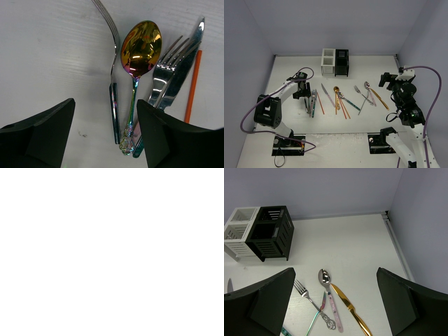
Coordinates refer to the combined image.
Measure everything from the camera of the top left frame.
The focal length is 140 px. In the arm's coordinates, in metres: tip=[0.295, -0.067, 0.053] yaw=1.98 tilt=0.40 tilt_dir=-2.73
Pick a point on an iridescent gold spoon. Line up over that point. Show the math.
Iridescent gold spoon: at (140, 45)
Going straight down, the gripper lands at: (106, 85)
Gap right in the image ≈ 0.032 m
Gap up in the image ≈ 0.059 m
Image right, in the arm's axes = (cos(yaw), sin(yaw)) = (cos(1.98), sin(1.98)) = (-0.398, 0.917)
Image up, in the arm's axes = (-sin(yaw), cos(yaw)) = (-0.917, -0.398)
Move = gap right × image right + gap up × image up = 0.032 × (-0.398, 0.917) + 0.059 × (-0.917, -0.398) = (-0.067, 0.006) m
Goal = tip + move = (0.295, -0.067) + (-0.067, 0.006) = (0.228, -0.061) m
Distance to move = √((-0.067)² + 0.006²) = 0.067 m
Lined up before the move (within 0.02 m)? 0.067 ≥ 0.02, so no
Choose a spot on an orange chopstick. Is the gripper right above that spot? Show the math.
Orange chopstick: at (192, 84)
Going straight down, the gripper lands at: (106, 85)
Gap right in the image ≈ 0.110 m
Gap up in the image ≈ 0.006 m
Image right, in the arm's axes = (cos(yaw), sin(yaw)) = (cos(1.98), sin(1.98)) = (-0.398, 0.917)
Image up, in the arm's axes = (-sin(yaw), cos(yaw)) = (-0.917, -0.398)
Move = gap right × image right + gap up × image up = 0.110 × (-0.398, 0.917) + 0.006 × (-0.917, -0.398) = (-0.049, 0.098) m
Goal = tip + move = (0.295, -0.067) + (-0.049, 0.098) = (0.246, 0.031) m
Distance to move = √((-0.049)² + 0.098²) = 0.110 m
Lined up (within 0.02 m)? 0.110 ≥ 0.02, so no
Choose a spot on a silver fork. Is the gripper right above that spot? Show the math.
Silver fork: at (164, 75)
Going straight down, the gripper lands at: (106, 85)
Gap right in the image ≈ 0.072 m
Gap up in the image ≈ 0.017 m
Image right, in the arm's axes = (cos(yaw), sin(yaw)) = (cos(1.98), sin(1.98)) = (-0.398, 0.917)
Image up, in the arm's axes = (-sin(yaw), cos(yaw)) = (-0.917, -0.398)
Move = gap right × image right + gap up × image up = 0.072 × (-0.398, 0.917) + 0.017 × (-0.917, -0.398) = (-0.044, 0.059) m
Goal = tip + move = (0.295, -0.067) + (-0.044, 0.059) = (0.251, -0.008) m
Distance to move = √((-0.044)² + 0.059²) = 0.074 m
Lined up (within 0.02 m)? 0.074 ≥ 0.02, so no
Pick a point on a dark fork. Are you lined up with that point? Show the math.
Dark fork: at (114, 104)
Going straight down, the gripper lands at: (106, 85)
Gap right in the image ≈ 0.011 m
Gap up in the image ≈ -0.029 m
Image right, in the arm's axes = (cos(yaw), sin(yaw)) = (cos(1.98), sin(1.98)) = (-0.398, 0.917)
Image up, in the arm's axes = (-sin(yaw), cos(yaw)) = (-0.917, -0.398)
Move = gap right × image right + gap up × image up = 0.011 × (-0.398, 0.917) + (-0.029) × (-0.917, -0.398) = (0.022, 0.022) m
Goal = tip + move = (0.295, -0.067) + (0.022, 0.022) = (0.317, -0.045) m
Distance to move = √(0.022² + 0.022²) = 0.031 m
Lined up (within 0.02 m)? 0.031 ≥ 0.02, so no
